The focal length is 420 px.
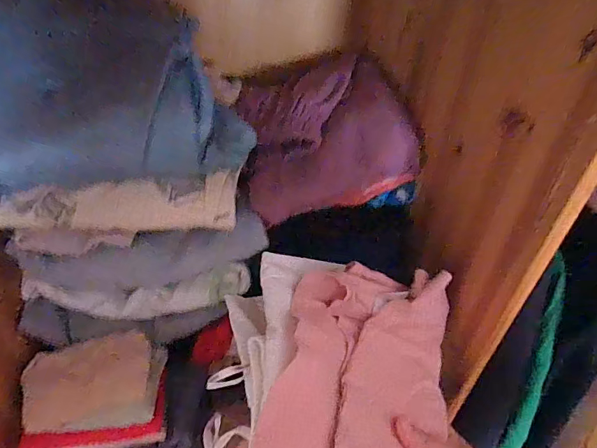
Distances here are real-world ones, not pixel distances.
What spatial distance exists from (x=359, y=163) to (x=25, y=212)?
1.127 feet

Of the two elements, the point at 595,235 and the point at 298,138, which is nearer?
the point at 595,235

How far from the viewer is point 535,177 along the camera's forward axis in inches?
12.30

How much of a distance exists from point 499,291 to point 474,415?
22.7cm

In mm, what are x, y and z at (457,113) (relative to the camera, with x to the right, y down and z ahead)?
(155, -107, 405)

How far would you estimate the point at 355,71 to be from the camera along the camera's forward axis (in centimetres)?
58.4

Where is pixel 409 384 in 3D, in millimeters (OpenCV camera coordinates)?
(101, 147, 381)

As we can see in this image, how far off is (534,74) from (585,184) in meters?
0.09

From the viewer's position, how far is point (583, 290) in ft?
1.35

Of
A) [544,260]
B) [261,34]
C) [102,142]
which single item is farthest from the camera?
[261,34]

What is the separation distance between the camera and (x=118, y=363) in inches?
18.03

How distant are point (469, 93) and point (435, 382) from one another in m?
0.28

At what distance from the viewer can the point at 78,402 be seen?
0.42 m

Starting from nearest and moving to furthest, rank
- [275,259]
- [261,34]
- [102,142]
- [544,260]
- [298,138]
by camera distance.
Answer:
[544,260], [275,259], [102,142], [298,138], [261,34]

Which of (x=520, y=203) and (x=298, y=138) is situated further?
(x=298, y=138)

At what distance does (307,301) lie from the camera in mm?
364

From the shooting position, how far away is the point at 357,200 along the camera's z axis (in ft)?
1.65

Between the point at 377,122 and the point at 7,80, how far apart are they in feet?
1.22

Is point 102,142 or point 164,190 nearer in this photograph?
point 164,190

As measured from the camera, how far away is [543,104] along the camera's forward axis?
301mm

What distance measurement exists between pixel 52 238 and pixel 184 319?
0.18m

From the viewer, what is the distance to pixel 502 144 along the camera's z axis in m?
0.35

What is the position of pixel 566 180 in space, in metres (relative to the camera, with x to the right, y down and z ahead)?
(0.184, -0.030, 0.286)
